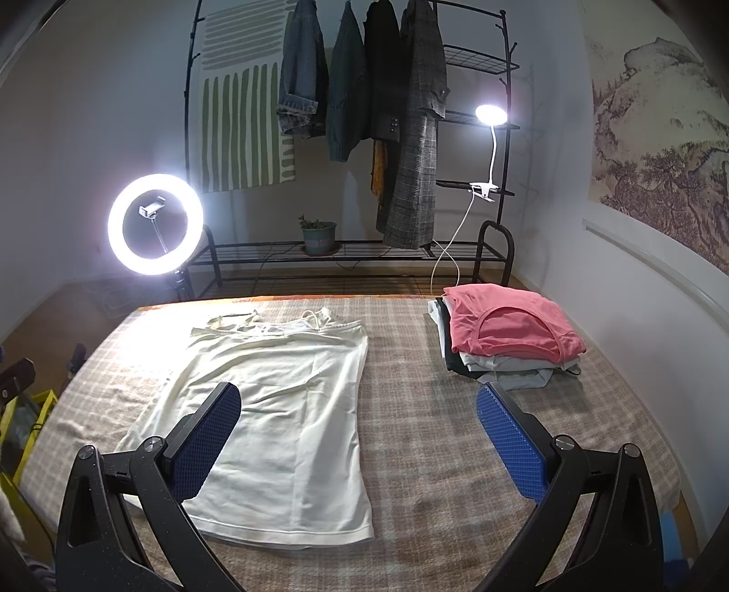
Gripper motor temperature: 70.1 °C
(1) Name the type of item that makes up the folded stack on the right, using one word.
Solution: Clothes
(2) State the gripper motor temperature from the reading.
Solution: The gripper motor temperature is 70.1 °C.
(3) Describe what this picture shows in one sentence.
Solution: A white top with thin straps lies flat on a checked cloth between two gripper arms, with a stack of folded clothes to the right and a clothes rack behind.
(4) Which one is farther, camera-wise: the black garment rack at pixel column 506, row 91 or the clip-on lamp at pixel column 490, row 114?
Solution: The black garment rack.
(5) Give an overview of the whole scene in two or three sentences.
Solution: Two black grippers with blue pads reach over a surface covered in a plaid cloth, where a white garment is spread out beside a pile of folded clothes topped by a pink one. Behind it, a black metal rack holds hanging clothes, a striped cloth and a potted plant. A glowing ring light stands on the left, a small lamp is clipped to the rack, and a landscape picture hangs on the right wall.
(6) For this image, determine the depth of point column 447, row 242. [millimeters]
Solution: Around 1366 millimeters.
